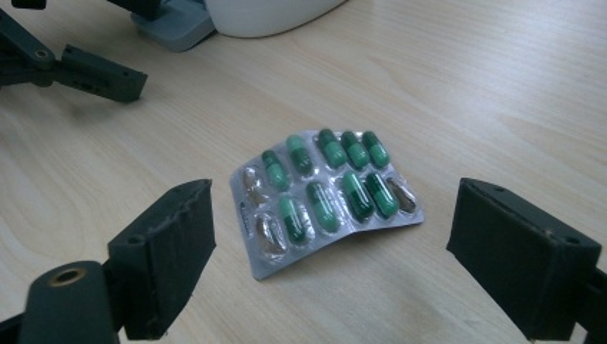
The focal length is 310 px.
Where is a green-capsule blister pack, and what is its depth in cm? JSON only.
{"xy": [321, 189], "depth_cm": 12.5}
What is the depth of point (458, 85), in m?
0.19
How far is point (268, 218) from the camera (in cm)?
13.2
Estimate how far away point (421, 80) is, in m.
0.19
